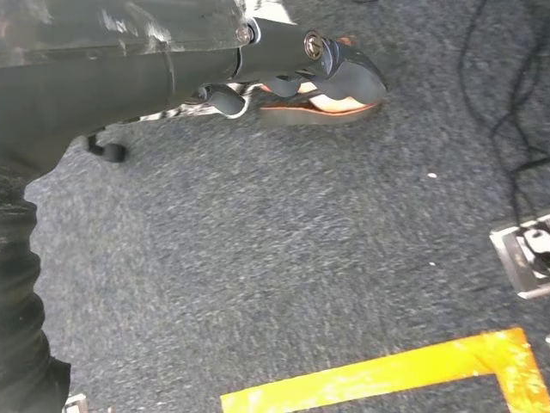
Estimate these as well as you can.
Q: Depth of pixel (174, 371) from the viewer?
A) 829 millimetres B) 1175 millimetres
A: A
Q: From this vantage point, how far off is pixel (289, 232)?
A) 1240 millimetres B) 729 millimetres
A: B
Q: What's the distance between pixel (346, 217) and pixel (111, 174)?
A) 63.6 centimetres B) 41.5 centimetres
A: A
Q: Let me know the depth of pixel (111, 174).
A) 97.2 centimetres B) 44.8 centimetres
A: A
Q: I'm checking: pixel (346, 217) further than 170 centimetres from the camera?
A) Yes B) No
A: B
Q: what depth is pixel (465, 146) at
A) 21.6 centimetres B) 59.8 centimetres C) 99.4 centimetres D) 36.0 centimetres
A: B
